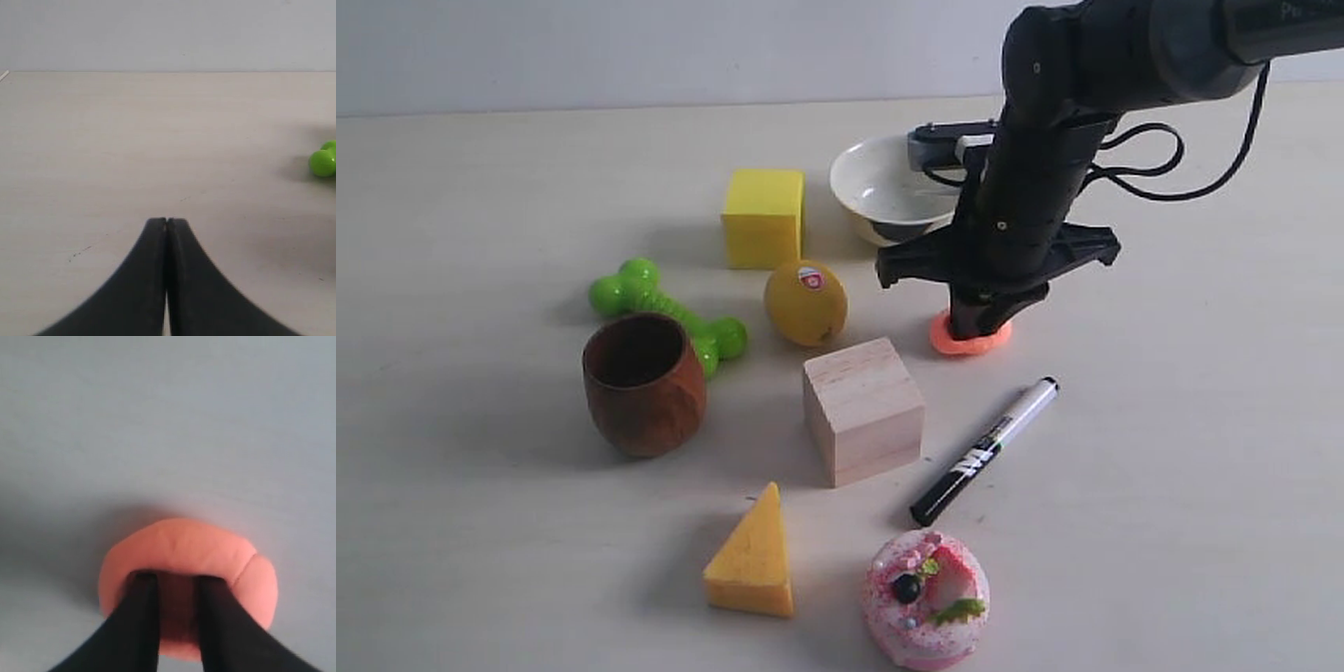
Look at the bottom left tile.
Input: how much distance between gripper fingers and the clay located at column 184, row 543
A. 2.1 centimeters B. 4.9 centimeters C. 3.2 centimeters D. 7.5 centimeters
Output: A
